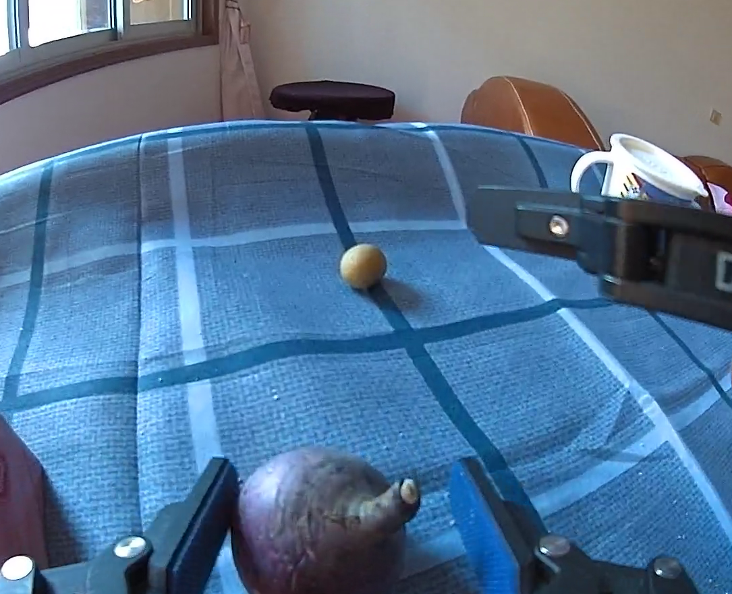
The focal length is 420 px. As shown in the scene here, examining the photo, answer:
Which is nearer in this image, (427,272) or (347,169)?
(427,272)

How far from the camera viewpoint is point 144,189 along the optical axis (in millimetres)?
252

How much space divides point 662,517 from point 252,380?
0.644 feet

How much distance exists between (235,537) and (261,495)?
14 mm

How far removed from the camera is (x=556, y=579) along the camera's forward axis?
0.057 meters

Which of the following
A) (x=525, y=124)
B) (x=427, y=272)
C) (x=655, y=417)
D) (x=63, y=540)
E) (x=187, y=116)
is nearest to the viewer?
(x=63, y=540)

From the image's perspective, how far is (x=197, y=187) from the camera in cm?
26.2

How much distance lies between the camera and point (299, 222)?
0.269 m

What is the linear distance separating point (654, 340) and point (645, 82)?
2521mm

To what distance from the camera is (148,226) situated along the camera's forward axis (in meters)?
0.244

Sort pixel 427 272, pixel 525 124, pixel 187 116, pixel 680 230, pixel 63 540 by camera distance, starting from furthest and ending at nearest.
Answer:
1. pixel 187 116
2. pixel 525 124
3. pixel 427 272
4. pixel 63 540
5. pixel 680 230

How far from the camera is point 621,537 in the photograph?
0.123 m

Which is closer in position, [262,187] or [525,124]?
[262,187]

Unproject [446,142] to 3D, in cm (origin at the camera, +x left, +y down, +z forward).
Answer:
(-7.0, -13.5, 33.6)

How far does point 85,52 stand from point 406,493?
1.641m

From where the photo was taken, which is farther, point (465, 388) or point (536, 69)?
point (536, 69)

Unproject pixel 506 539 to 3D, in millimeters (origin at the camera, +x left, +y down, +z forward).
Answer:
(-30, 49, 71)

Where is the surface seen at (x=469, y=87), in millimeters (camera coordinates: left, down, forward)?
(-592, -1209, 2094)

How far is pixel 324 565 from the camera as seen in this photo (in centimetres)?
7.9

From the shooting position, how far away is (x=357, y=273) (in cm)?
23.0

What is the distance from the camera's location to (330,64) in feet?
6.951

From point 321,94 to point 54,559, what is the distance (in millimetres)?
1959

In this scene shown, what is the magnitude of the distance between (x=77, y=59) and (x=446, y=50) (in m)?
1.806
